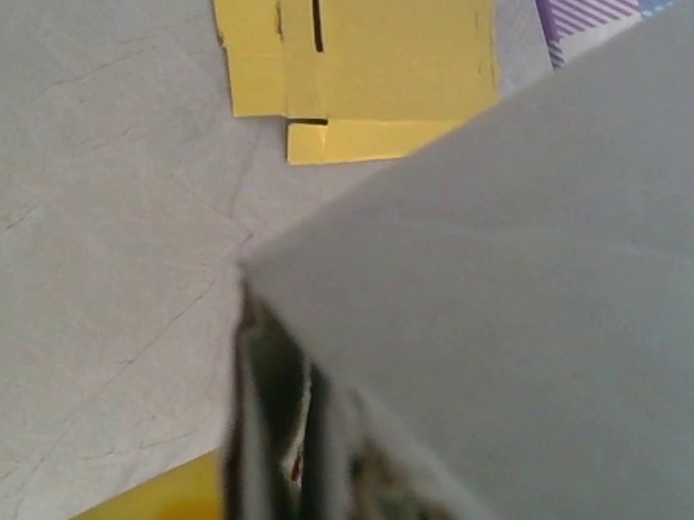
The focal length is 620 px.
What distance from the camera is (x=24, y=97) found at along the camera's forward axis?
24.5 cm

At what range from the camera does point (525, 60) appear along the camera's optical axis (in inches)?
24.63

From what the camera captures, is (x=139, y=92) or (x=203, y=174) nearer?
(x=139, y=92)

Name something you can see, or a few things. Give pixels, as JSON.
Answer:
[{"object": "box panel", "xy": [586, 294]}]

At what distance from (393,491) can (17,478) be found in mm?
220

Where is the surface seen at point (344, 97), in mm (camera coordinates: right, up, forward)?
(-2, 102, 381)

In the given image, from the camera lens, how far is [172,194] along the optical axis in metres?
0.299

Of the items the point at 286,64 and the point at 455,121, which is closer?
the point at 286,64

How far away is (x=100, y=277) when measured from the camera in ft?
0.876

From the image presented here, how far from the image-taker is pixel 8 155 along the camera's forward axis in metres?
0.239

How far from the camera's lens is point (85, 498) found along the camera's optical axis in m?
0.256

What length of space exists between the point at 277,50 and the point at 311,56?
0.027 m

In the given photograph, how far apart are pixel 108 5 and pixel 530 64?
1.553 ft

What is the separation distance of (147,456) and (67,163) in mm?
138

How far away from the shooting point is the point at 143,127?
28.8 cm

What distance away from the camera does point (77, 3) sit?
0.266 metres

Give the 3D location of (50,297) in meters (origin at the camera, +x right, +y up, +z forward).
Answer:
(-0.125, -0.016, 0.250)
